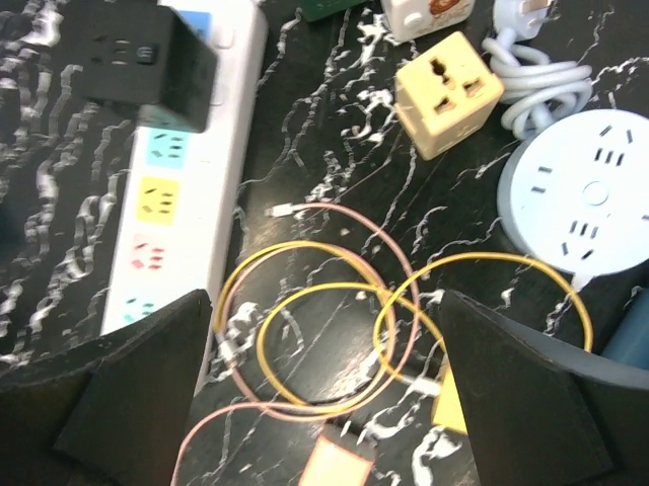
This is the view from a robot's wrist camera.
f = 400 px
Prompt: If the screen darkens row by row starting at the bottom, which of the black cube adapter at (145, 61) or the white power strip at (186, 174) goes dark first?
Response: The white power strip.

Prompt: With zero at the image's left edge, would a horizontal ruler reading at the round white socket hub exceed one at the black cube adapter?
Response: Yes.

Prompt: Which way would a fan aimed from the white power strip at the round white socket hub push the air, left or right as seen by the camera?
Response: Right.

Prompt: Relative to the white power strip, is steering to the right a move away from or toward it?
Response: Away from.

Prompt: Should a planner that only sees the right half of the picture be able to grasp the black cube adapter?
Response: No.

